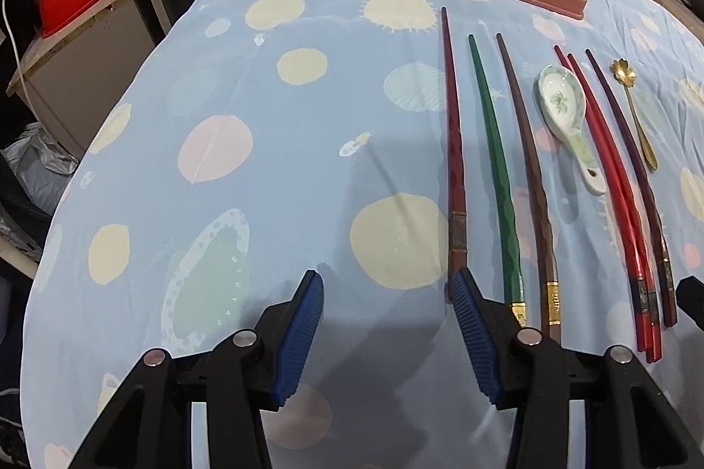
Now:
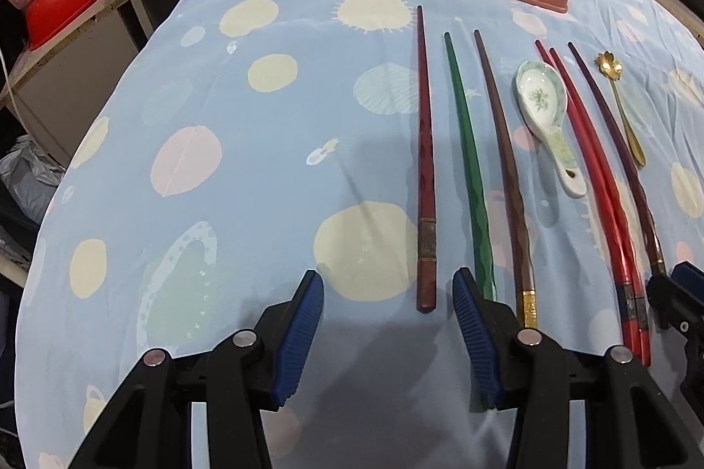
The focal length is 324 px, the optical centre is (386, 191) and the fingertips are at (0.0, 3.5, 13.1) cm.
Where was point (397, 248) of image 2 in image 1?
[430, 240]
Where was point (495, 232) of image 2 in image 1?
[520, 226]
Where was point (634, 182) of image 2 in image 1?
[644, 185]
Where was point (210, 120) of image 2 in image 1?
[239, 110]
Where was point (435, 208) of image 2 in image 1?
[465, 203]
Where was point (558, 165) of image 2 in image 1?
[580, 165]
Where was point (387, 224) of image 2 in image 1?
[420, 217]
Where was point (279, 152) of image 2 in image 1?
[310, 144]
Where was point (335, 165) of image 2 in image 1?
[368, 158]
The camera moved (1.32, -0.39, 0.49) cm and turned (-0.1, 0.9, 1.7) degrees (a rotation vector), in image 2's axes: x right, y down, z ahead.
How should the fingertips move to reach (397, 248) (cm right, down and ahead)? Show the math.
Same point in image 1: (430, 240)
Lens distortion: small
Without the rotation = (430, 240) rotated by (0.1, -0.9, -1.7) degrees = (426, 238)
Disparity in x = 426 − 397 = 29 px
Pixels from centre = 426 − 386 = 40 px
Depth = (focal length × move right − pixels from centre × move ahead) / disparity = (324 × 1.32 − 40 × 0.49) / 29 = (427.68 − 19.6) / 29 = 408.08 / 29 = 14.1 cm
Right of the camera = (x − centre x) × depth / focal length = (397 − 386) × 14.1 / 324 = 0.5 cm
Down from the camera = (y − centre y) × depth / focal length = (248 − 191) × 14.1 / 324 = 2.5 cm
From the fingertips = (right, down, depth) − fingertips = (0.5, 2.5, 14.1) − (0.0, 3.5, 13.1) = (0.5, -1.0, 1.0) cm
Would the fingertips close on that exact spot? maybe
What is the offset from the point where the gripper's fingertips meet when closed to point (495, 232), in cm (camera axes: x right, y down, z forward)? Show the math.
Same point in image 1: (520, 226)
Lens distortion: too large to triangulate
Estimated depth ≈ 14.3 cm
Right of the camera ≈ 5.0 cm
Down from the camera ≈ 1.9 cm
From the fingertips = (right, down, depth) − fingertips = (5.0, 1.9, 14.3) − (0.0, 3.5, 13.1) = (5.0, -1.6, 1.2) cm
Would the fingertips close on that exact spot? no
